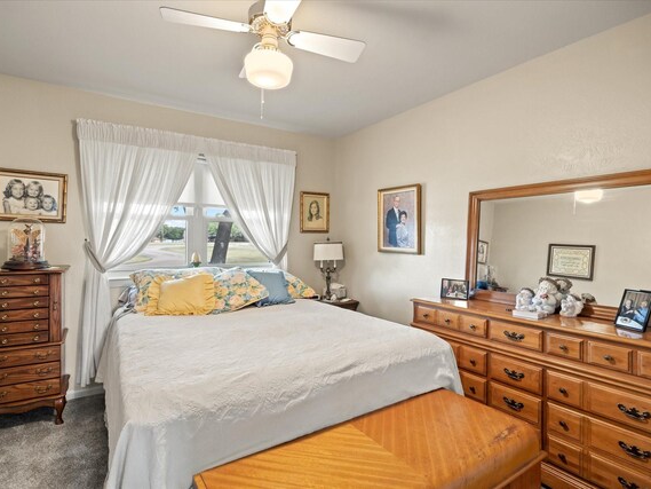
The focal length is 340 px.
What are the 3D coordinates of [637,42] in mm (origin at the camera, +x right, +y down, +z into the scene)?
(1816, -1170, 2005)

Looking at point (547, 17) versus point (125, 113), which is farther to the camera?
point (125, 113)

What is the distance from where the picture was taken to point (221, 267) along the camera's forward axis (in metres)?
3.67

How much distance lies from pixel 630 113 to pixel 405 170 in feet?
5.74

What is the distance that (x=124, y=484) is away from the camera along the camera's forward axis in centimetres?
113

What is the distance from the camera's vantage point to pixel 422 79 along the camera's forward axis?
2.78 m

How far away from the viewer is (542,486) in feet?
6.44

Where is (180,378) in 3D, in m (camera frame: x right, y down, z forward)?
(-0.61, 0.56, 1.43)

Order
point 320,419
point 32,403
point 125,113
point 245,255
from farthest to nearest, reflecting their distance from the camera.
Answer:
point 245,255 → point 125,113 → point 32,403 → point 320,419

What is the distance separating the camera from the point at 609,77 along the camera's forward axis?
6.95ft

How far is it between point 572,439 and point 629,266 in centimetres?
104

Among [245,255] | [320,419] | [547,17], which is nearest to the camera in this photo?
[320,419]

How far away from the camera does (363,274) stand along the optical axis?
4.00 m

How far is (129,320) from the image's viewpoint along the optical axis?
2.45 meters

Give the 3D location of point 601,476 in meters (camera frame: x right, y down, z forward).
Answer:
(1.40, 1.18, 1.75)

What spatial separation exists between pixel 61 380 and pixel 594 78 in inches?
164

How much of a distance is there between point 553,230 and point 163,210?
3.24 m

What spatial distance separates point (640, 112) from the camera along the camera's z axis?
78.5 inches

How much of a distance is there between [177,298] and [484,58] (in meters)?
2.90

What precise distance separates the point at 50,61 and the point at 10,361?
2.14 m

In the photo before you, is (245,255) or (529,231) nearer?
(529,231)

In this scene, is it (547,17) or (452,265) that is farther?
(452,265)

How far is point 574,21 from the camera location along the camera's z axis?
6.67 ft
